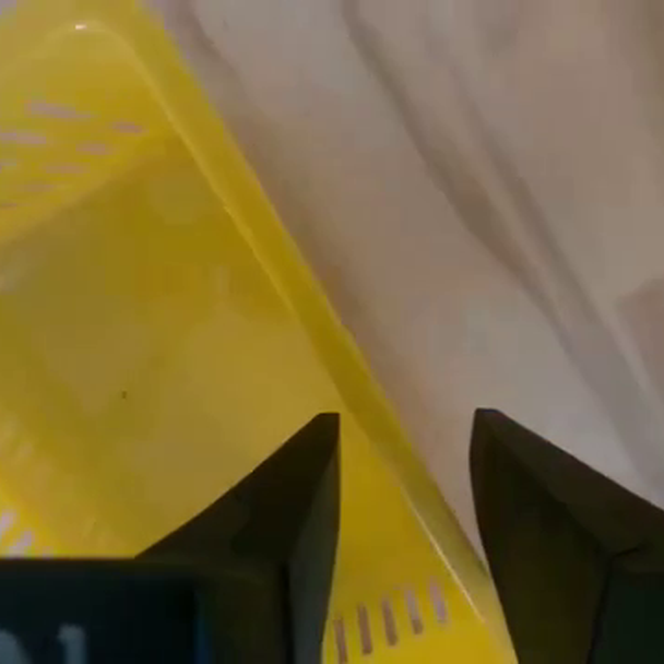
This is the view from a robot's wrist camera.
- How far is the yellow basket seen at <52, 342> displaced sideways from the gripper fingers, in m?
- left by 0.077 meters
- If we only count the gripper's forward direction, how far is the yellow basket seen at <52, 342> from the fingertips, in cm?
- ~2.7 centimeters
